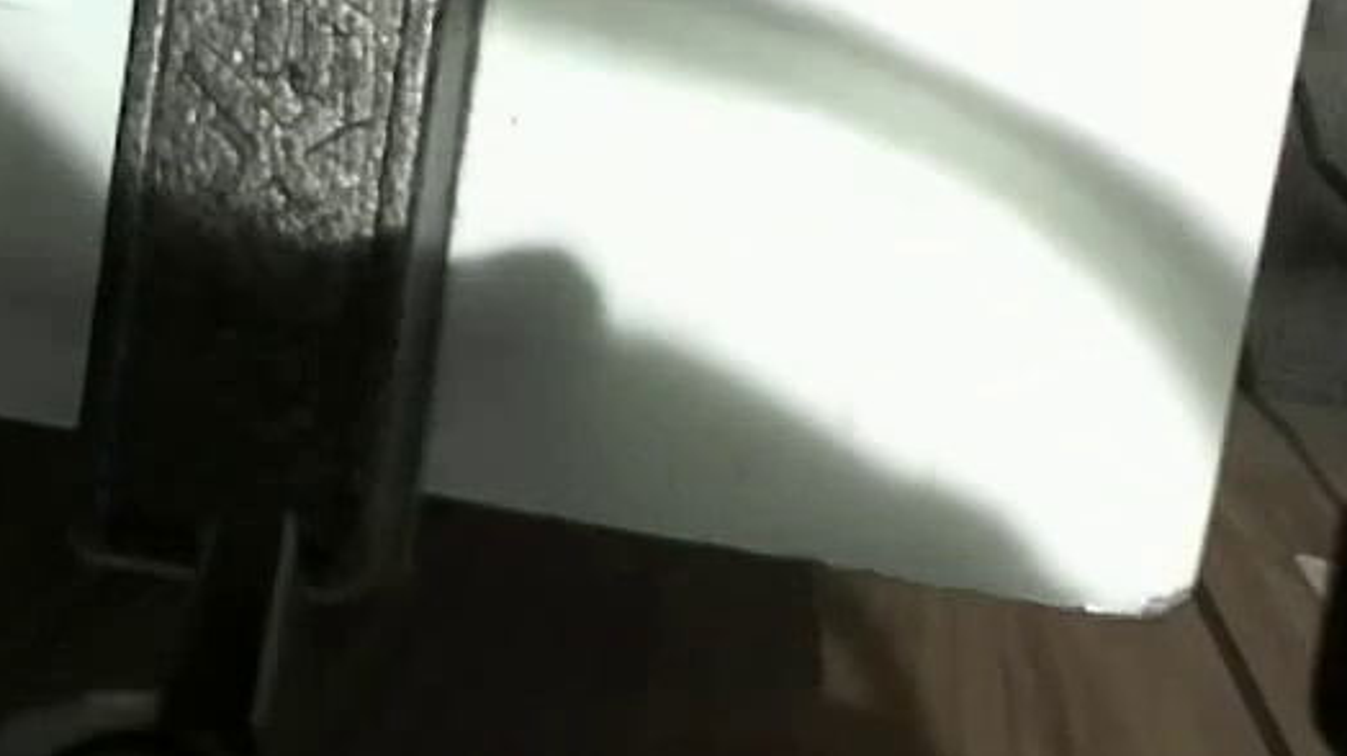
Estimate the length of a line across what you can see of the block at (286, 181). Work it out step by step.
Actual span ≈ 5.5 cm
Edges: (115, 160), (451, 203)
Span in the image = sqrt((451 - 115)^2 + (203 - 160)^2) = 339 px
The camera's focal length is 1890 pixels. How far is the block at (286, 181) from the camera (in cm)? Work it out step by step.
Depth = focal length * actual span / span in the image = 1890 * 5.5 / 339 = 30.7 cm
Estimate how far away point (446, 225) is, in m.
0.316
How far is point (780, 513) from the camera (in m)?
0.312
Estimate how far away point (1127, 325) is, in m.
0.300
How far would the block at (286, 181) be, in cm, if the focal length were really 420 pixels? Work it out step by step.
Depth = focal length * actual span / span in the image = 420 * 5.5 / 339 = 6.8 cm
